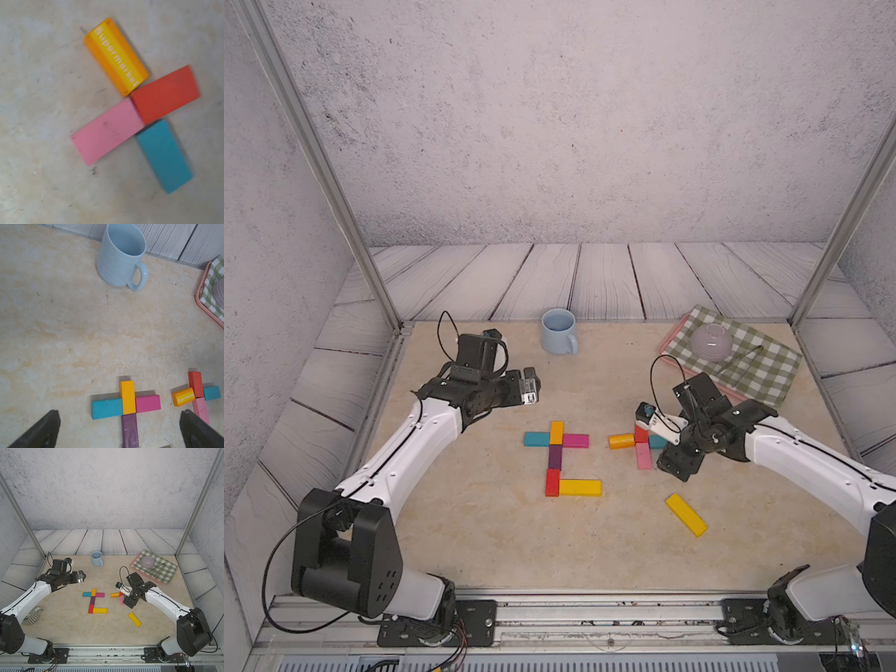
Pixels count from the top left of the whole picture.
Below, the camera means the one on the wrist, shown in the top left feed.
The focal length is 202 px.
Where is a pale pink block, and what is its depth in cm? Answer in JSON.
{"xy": [107, 131], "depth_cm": 17.1}
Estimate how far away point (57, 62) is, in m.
0.175
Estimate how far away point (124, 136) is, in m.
0.173
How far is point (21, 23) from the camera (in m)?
0.169
